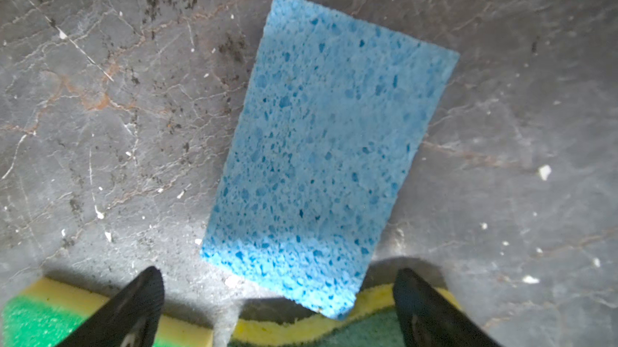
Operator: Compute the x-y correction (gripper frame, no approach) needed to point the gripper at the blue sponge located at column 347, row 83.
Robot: 3.0 centimetres right, then 6.0 centimetres up.
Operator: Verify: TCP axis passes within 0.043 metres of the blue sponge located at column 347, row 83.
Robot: No.
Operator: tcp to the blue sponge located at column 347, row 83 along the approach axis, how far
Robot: 3.9 centimetres.
